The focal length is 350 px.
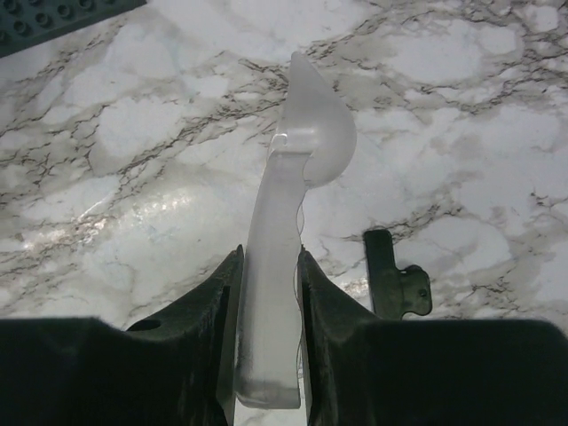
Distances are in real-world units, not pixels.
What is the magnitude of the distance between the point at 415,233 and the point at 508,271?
87 mm

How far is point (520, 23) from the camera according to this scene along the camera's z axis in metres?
0.286

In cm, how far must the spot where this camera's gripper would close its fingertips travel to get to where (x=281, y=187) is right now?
3.5

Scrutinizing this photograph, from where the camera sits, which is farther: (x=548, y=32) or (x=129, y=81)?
(x=548, y=32)

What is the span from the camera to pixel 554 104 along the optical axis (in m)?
0.290

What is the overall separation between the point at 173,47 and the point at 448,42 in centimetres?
22.0

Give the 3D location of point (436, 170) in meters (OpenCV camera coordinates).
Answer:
(0.122, -0.036, 0.283)

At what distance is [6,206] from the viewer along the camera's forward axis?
0.847 ft

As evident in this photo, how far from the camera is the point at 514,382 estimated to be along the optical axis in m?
0.030

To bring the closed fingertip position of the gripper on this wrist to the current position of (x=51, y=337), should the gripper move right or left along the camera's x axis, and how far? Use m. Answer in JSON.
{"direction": "left", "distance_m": 0.017}

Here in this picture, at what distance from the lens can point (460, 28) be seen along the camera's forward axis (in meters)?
0.282

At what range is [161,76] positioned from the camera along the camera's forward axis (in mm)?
264

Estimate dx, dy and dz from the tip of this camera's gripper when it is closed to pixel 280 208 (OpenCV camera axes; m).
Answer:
(0.003, -0.023, 0.004)

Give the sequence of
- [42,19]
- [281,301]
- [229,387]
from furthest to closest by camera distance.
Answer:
[42,19] → [281,301] → [229,387]

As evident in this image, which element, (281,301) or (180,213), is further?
(180,213)

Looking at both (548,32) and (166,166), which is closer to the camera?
(166,166)

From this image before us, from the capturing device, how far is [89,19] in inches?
10.04

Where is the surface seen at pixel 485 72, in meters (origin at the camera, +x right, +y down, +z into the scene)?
(0.165, -0.118, 0.284)

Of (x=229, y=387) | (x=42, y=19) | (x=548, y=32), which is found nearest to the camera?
(x=229, y=387)

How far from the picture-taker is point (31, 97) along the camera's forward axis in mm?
257

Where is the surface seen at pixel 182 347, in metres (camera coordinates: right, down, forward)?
(-0.017, 0.022, 0.057)

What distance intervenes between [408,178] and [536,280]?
14.2cm

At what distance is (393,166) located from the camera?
28.0 centimetres

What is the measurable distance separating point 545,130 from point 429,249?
142 millimetres

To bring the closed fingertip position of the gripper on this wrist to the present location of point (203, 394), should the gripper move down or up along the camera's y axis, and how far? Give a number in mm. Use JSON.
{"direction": "down", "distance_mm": 17}

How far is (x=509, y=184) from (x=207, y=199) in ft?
0.816

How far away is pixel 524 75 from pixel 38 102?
1.267 ft
